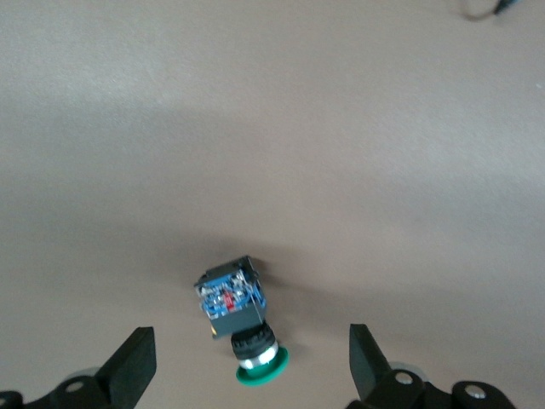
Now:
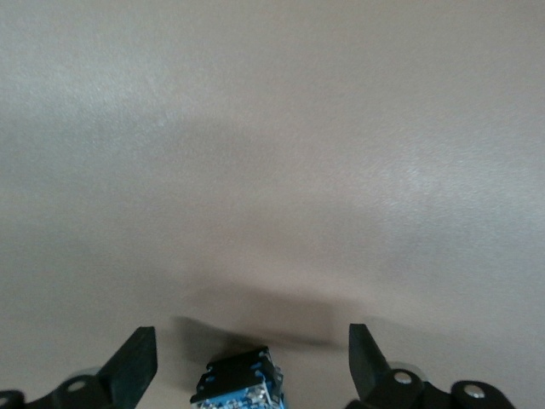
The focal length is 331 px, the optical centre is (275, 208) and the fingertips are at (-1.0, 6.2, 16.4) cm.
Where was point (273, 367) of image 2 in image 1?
[251, 268]
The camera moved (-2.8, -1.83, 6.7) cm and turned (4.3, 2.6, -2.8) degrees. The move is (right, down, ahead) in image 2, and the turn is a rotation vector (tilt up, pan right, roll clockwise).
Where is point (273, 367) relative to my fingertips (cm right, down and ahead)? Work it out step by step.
Same point in image 1: (251, 268)
Lens distortion: small
Without the rotation = (251, 268) rotated by (-4.3, -2.6, 2.8) degrees = (232, 293)
Shift in y = 293 − 367 = -74 px
Pixels from centre = 293 − 208 = 85 px
Depth = (focal length × move down − pixels from centre × move ahead) / shift = (331 × (-1.83) − 85 × 6.7) / (-74) = (-605.73 − 569.5) / (-74) = -1175.23 / (-74) = 15.9 cm
Right of the camera = (x − centre x) × depth / focal length = (273 − 275) × 15.9 / 331 = -0.1 cm
Down from the camera = (y − centre y) × depth / focal length = (367 − 208) × 15.9 / 331 = 7.6 cm
From the fingertips = (right, down, depth) − fingertips = (-0.1, 7.6, 15.9) − (-1.0, 6.2, 16.4) = (0.9, 1.4, -0.5) cm
Would closing now pinch that exact spot? maybe
